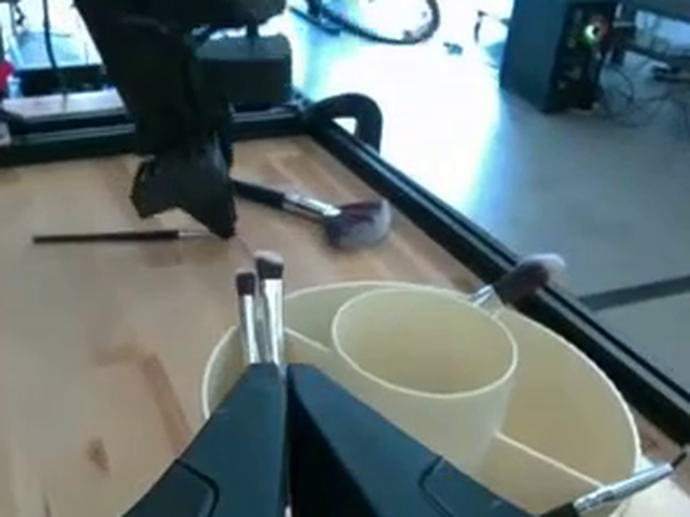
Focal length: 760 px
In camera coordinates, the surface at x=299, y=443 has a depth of 9.1 centimeters.
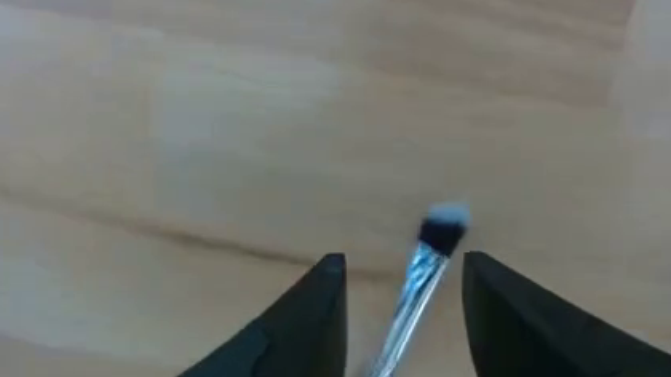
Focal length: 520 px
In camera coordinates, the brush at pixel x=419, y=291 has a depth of 14.1 centimeters.
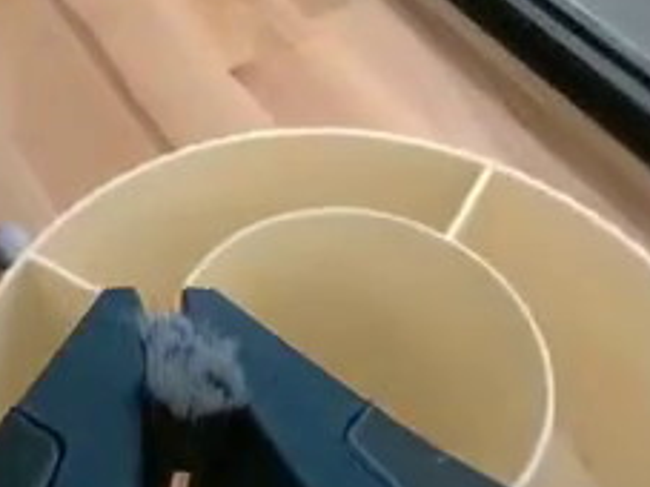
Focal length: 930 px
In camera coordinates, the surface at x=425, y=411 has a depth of 17.9 centimeters.
